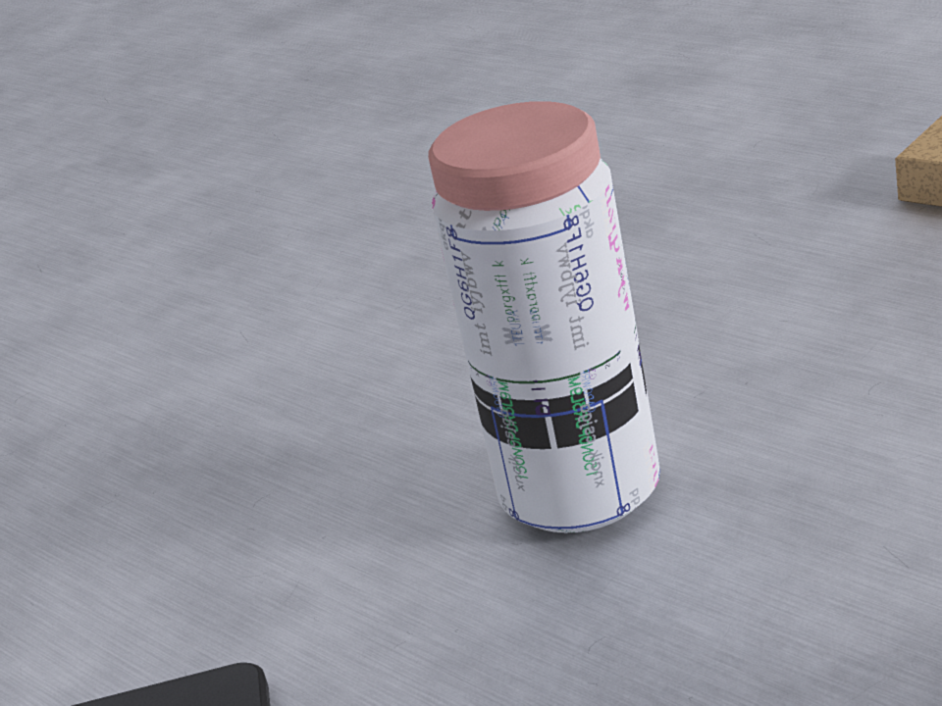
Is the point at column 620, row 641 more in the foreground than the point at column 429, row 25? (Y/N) Y.
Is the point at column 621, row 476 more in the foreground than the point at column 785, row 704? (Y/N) N.
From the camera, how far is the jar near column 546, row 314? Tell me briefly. Depth: 57.1 centimetres.
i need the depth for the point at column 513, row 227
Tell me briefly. It's about 55.6 centimetres away.
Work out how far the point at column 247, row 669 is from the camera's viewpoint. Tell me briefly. I'd estimate 57.9 centimetres.
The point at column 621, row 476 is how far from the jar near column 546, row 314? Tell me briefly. Just about 7.4 centimetres.
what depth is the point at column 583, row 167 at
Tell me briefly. It's roughly 55.9 centimetres from the lens.
